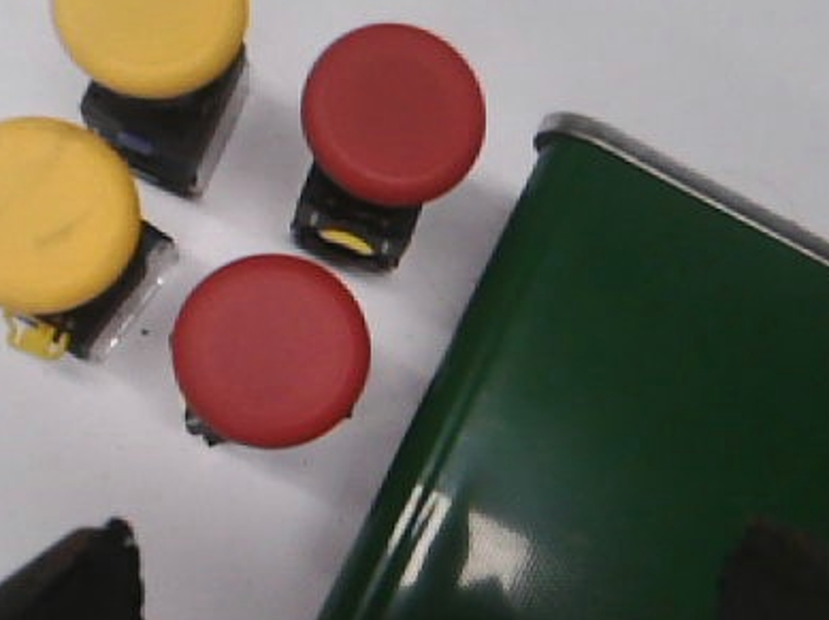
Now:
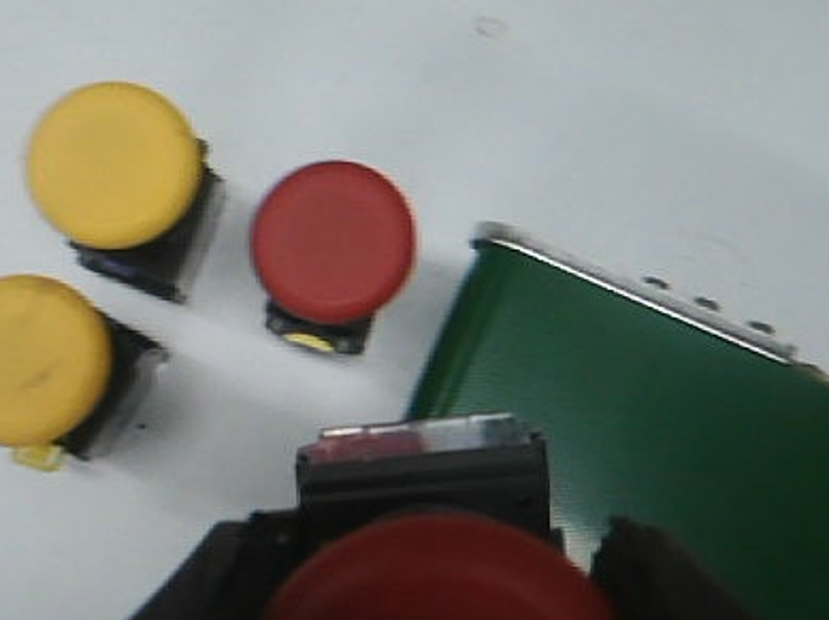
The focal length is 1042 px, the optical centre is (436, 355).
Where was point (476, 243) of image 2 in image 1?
[544, 138]
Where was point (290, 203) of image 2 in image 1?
[351, 61]
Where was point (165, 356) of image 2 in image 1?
[175, 256]
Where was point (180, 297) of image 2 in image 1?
[195, 190]
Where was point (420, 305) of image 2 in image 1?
[455, 224]
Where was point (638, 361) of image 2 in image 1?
[717, 274]
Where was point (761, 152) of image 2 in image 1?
[821, 94]
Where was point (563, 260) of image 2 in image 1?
[643, 158]
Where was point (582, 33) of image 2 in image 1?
out of view
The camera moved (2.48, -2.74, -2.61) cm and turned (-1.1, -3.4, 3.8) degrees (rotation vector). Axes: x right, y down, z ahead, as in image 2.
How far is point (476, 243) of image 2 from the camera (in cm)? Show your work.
Same point in image 1: (544, 138)
Lens distortion: small
Corrected for the turn = (544, 138) rotated by (1.1, 3.4, -3.8) degrees = (592, 106)
Disparity in y = 106 - 243 = -137 px
Pixels from centre = 106 - 355 = -249 px
Depth = (focal length * move down - pixels from centre * move ahead) / disparity = (1042 * (-2.74) - (-249) * (-2.61)) / (-137) = (-2855.08 - 649.89) / (-137) = -3504.97 / (-137) = 25.6 cm
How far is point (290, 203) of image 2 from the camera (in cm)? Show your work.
Same point in image 1: (351, 61)
Lens distortion: small
Corrected for the turn = (351, 61) rotated by (1.1, 3.4, -3.8) degrees = (393, 45)
Disparity in y = 45 - 203 = -158 px
Pixels from centre = 45 - 355 = -310 px
Depth = (focal length * move down - pixels from centre * move ahead) / disparity = (1042 * (-2.74) - (-310) * (-2.61)) / (-158) = (-2855.08 - 809.1) / (-158) = -3664.18 / (-158) = 23.2 cm
